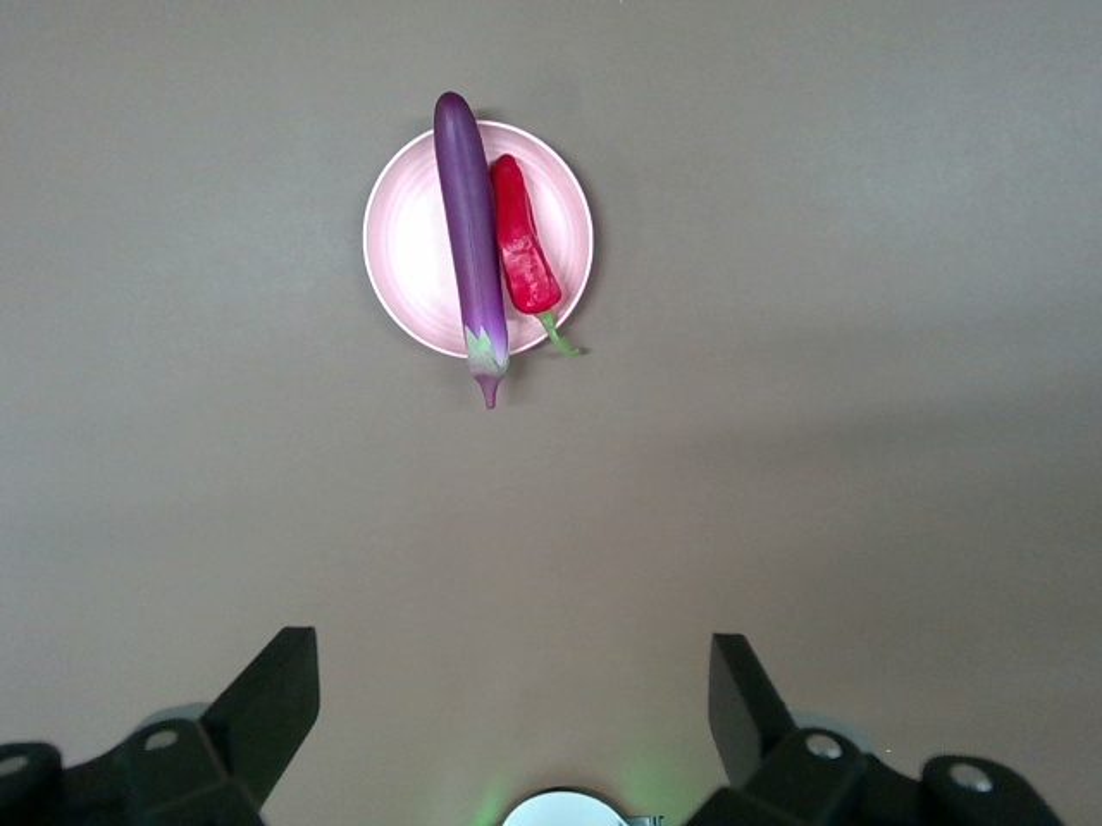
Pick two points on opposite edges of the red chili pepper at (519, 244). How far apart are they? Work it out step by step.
Actual size ≈ 15.4 cm
Opposite edges: (492, 164), (551, 340)
Apparent size = √((551 - 492)² + (340 - 164)²) = 186 px
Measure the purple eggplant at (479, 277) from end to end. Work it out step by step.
Actual size ≈ 23.2 cm
Opposite edges: (450, 91), (497, 384)
Apparent size = √((497 - 450)² + (384 - 91)²) = 297 px
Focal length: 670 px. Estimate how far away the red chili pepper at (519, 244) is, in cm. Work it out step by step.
Distance from the camera = focal length · actual size / apparent size = 670 · 15.4 / 186 = 55.5 cm
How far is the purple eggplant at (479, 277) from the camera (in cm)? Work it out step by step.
Distance from the camera = focal length · actual size / apparent size = 670 · 23.2 / 297 = 52.3 cm
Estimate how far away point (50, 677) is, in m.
0.712
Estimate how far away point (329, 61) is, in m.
0.568
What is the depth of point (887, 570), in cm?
64.1
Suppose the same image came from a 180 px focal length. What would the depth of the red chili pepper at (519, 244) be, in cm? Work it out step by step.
Distance from the camera = focal length · actual size / apparent size = 180 · 15.4 / 186 = 14.9 cm
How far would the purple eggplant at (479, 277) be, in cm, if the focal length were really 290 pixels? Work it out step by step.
Distance from the camera = focal length · actual size / apparent size = 290 · 23.2 / 297 = 22.7 cm
